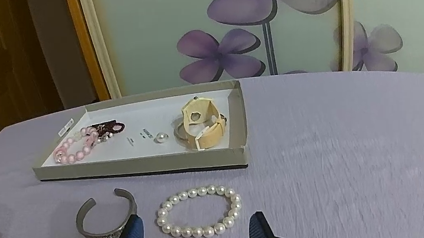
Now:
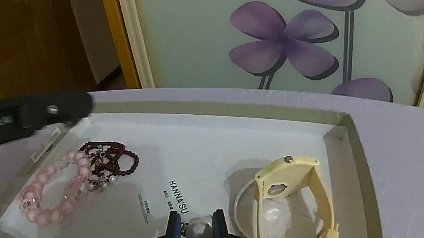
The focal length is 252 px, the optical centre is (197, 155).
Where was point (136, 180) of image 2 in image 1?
[124, 133]
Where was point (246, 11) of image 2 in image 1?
[187, 39]
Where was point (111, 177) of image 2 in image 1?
[110, 134]
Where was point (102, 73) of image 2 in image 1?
hidden
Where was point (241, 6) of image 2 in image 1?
[183, 36]
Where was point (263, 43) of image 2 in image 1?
[204, 61]
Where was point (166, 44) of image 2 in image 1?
[131, 73]
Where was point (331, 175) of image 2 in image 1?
[229, 111]
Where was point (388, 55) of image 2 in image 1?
[304, 49]
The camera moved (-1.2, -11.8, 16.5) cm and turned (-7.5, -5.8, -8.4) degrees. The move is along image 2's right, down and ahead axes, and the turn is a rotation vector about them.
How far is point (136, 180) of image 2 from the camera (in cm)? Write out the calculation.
In image 1: (124, 133)
Lens distortion: small
Corrected for the turn = (124, 133) rotated by (7.5, 5.8, 8.4) degrees = (156, 92)
Disparity in y = 92 − 180 = -88 px
Pixels from centre = 92 − 155 = -63 px
Depth = (focal length × move down − pixels from centre × move ahead) / disparity = (252 × (-11.8) − (-63) × 16.5) / (-88) = (-2973.6 − (-1039.5)) / (-88) = -1934.1 / (-88) = 22.0 cm
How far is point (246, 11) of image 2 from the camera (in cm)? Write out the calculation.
In image 1: (187, 39)
Lens distortion: too large to triangulate
Estimated depth ≈ 50.9 cm
